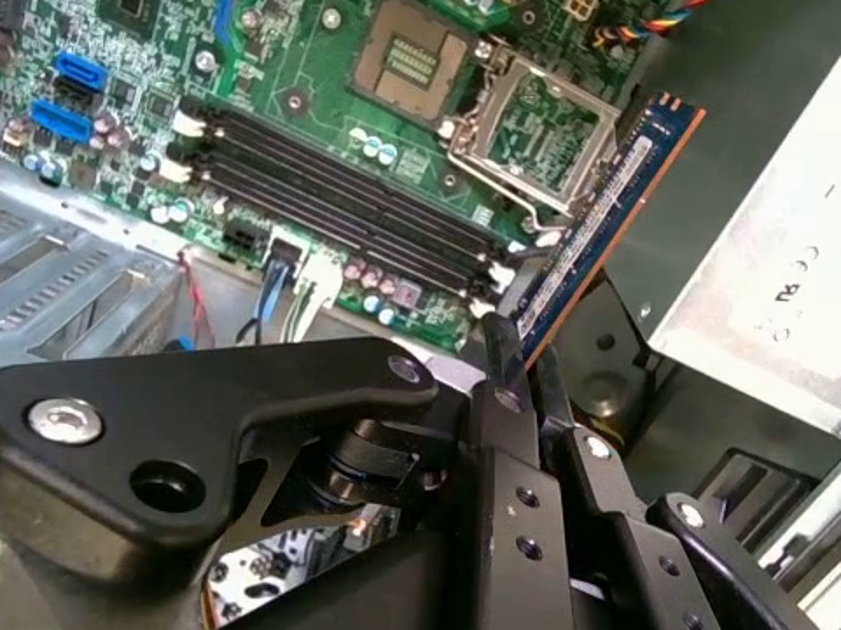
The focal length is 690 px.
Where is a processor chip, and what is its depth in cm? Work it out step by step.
Location: (413, 56)
Edges: (392, 108), (431, 13)
Span in pixels = √((431 - 392)² + (108 - 13)²) = 103 px
True span ≈ 4.1 cm
Distance = focal length × true span / span in pixels = 690 × 4.1 / 103 = 27.5 cm
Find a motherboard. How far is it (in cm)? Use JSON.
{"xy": [397, 123], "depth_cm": 30.6}
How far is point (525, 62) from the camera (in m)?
0.287
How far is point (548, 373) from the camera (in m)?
0.144
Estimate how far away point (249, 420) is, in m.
0.082
